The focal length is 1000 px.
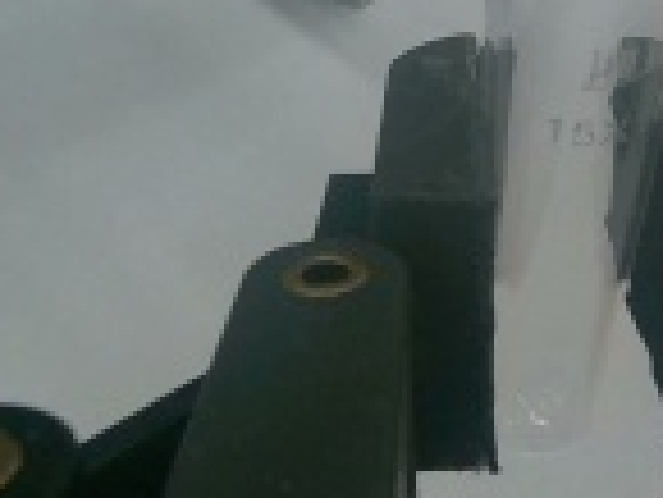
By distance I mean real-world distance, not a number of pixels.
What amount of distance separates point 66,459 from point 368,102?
210 millimetres

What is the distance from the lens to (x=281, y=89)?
276mm

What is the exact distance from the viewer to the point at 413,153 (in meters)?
0.08

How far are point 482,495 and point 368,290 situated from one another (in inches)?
5.46

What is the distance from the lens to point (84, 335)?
24.1 cm

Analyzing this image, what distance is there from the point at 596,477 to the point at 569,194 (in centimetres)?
13.0

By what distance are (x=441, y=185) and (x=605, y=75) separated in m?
0.02

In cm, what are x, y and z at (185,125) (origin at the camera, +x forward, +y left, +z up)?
(27.4, 3.8, 3.4)

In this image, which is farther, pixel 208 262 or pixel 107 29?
pixel 107 29

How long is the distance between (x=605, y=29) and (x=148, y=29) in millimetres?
244

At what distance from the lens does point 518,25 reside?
0.07 m

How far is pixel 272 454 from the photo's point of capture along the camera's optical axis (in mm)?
60

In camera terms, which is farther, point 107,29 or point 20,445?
point 107,29

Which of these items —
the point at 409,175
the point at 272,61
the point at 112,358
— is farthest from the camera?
the point at 272,61

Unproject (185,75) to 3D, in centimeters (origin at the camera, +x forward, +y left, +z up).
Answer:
(28.5, 4.0, 4.9)

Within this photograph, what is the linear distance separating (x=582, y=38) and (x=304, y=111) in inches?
7.86

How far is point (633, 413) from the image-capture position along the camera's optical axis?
0.670 ft

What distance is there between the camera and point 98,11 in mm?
307

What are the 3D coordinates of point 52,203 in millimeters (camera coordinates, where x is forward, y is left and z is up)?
(266, 69, 12)

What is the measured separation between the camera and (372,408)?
63 mm

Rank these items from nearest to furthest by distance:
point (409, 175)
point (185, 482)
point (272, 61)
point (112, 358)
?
point (185, 482) < point (409, 175) < point (112, 358) < point (272, 61)

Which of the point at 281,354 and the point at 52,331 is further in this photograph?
the point at 52,331

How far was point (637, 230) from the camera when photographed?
3.48 inches
